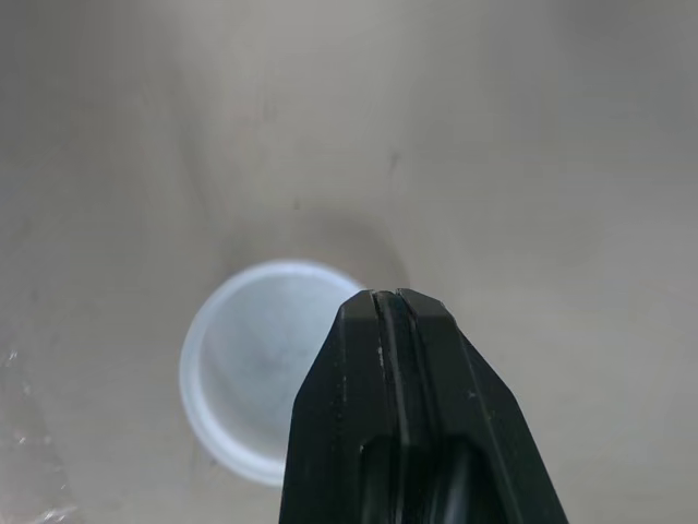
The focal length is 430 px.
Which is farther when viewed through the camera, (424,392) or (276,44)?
(276,44)

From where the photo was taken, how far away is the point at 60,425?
0.14 metres

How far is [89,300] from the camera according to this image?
13.8 cm

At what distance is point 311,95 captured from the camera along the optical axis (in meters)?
0.14

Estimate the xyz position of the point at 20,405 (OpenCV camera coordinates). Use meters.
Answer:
(-0.108, 0.046, 0.138)

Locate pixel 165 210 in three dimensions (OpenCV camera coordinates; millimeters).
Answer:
(-60, -18, 139)

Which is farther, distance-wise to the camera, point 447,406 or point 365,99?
point 365,99

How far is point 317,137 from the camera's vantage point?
0.460 feet

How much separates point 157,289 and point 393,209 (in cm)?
8.0

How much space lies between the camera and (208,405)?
0.13 metres

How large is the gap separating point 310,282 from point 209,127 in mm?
62

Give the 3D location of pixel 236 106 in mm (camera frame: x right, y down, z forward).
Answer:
(-38, -52, 141)

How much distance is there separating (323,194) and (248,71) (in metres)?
0.05

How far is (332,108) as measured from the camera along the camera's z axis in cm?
14.0

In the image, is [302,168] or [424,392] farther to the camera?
[302,168]

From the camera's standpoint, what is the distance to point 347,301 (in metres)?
0.09

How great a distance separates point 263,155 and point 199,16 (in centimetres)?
5.3

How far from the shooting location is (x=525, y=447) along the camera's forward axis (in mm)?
59

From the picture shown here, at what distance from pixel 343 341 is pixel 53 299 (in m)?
0.12

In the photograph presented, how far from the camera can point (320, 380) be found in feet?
0.22

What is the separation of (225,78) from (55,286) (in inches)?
3.50
